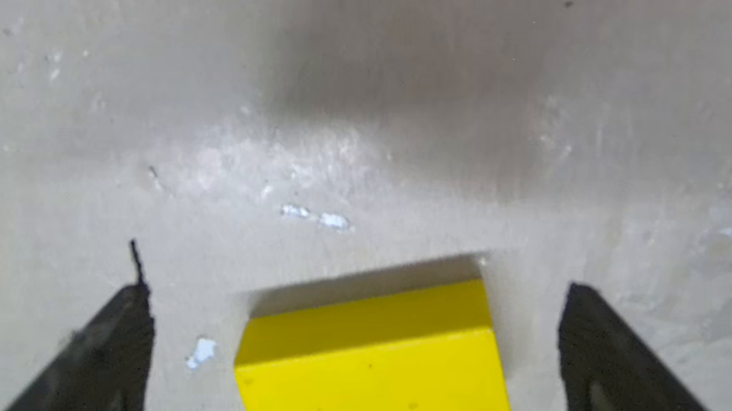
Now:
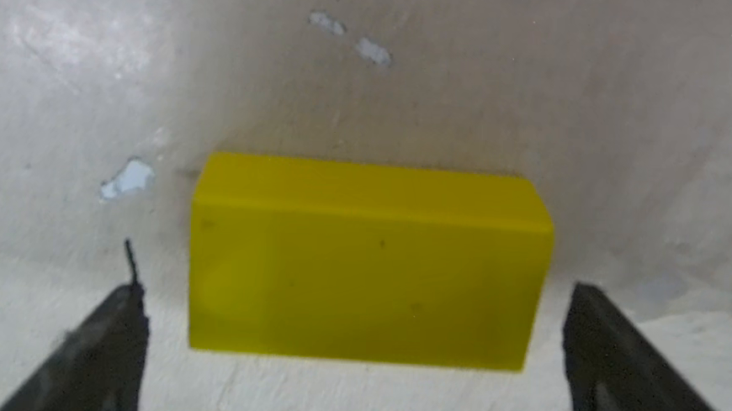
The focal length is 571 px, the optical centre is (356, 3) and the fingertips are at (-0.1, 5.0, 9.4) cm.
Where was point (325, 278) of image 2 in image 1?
[340, 401]
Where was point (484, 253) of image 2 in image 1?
[446, 355]
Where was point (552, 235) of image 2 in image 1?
[497, 330]
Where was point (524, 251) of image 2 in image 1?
[475, 347]
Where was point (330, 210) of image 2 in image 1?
[326, 352]
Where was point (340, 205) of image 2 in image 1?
[334, 346]
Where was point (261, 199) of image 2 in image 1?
[281, 354]
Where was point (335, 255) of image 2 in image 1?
[341, 382]
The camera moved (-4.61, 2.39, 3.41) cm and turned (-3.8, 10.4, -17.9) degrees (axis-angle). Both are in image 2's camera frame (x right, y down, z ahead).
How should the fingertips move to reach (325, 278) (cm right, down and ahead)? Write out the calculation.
Match in image 1: (340, 401)
Lens distortion: small
Corrected for the turn = (340, 401) rotated by (3.8, -10.4, 17.9) degrees = (122, 322)
Parallax in x = 122 - 325 = -203 px
Pixels from centre = 122 - 356 = -234 px
Depth = (focal length · move right - pixels from centre · move ahead) / parallax = (571 · (-4.61) - (-234) · 3.41) / (-203) = (-2632.31 - (-797.94)) / (-203) = -1834.37 / (-203) = 9.0 cm
Right of the camera ≈ -0.5 cm
Down from the camera ≈ 4.1 cm
Offset = (right, down, depth) - fingertips = (-0.5, 4.1, 9.0) - (-0.1, 5.0, 9.4) = (-0.4, -0.9, -0.4) cm
Between the fingers? maybe
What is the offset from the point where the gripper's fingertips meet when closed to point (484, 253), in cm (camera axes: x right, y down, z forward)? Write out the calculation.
Match in image 1: (446, 355)
Lens distortion: small
Corrected for the turn = (446, 355) rotated by (3.8, -10.4, 17.9) degrees = (239, 301)
Parallax in x = 239 - 484 = -245 px
Pixels from centre = 239 - 356 = -117 px
Depth = (focal length · move right - pixels from centre · move ahead) / parallax = (571 · (-4.61) - (-117) · 3.41) / (-245) = (-2632.31 - (-398.97)) / (-245) = -2233.34 / (-245) = 9.1 cm
Right of the camera ≈ 2.0 cm
Down from the camera ≈ 3.7 cm
Offset = (right, down, depth) - fingertips = (2.0, 3.7, 9.1) - (-0.1, 5.0, 9.4) = (2.1, -1.3, -0.3) cm
Between the fingers? maybe
